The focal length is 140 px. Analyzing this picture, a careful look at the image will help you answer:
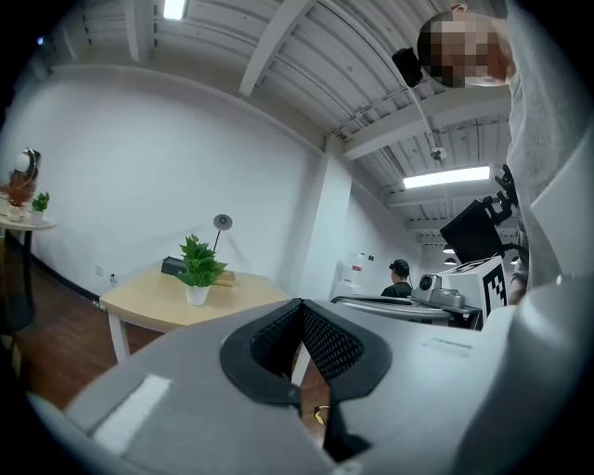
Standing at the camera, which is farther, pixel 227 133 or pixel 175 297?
pixel 227 133

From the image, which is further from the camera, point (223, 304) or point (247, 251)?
point (247, 251)

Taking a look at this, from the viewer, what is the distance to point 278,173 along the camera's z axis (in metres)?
1.579

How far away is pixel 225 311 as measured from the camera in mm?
533

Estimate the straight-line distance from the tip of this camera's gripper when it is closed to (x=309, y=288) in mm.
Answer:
1546

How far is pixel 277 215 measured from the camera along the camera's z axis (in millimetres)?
1580

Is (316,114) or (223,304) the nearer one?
(223,304)

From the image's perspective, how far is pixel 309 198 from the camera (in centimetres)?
181.3

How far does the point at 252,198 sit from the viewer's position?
1424mm

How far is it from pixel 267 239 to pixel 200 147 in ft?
3.981

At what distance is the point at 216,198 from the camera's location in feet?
4.033

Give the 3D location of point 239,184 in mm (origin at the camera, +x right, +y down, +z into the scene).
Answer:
(-621, -531, 1345)

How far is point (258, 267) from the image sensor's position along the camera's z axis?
4.809 feet

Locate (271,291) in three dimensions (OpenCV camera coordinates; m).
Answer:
(-0.217, 0.438, 1.022)

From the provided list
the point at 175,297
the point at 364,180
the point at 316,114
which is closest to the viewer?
the point at 175,297

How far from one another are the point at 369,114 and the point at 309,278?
2183mm

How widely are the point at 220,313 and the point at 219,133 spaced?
165.8 centimetres

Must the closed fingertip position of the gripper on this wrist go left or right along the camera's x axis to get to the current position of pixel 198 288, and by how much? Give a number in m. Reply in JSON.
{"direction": "left", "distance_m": 0.417}

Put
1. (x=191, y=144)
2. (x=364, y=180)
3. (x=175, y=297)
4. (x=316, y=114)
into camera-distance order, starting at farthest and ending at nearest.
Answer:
(x=364, y=180) > (x=316, y=114) > (x=191, y=144) > (x=175, y=297)

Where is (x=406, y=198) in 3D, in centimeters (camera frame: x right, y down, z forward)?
(239.4, -83.4, 265.8)

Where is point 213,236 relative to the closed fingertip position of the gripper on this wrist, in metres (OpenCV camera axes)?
(-0.839, -0.043, 1.109)

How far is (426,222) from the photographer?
3.442 meters

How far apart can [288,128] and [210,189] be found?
1203 mm

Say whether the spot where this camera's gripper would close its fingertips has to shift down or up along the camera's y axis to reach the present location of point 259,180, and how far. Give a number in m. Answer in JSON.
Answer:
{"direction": "up", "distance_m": 0.658}

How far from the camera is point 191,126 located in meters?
1.010

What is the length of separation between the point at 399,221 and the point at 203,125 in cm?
464.0

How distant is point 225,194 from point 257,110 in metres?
1.102
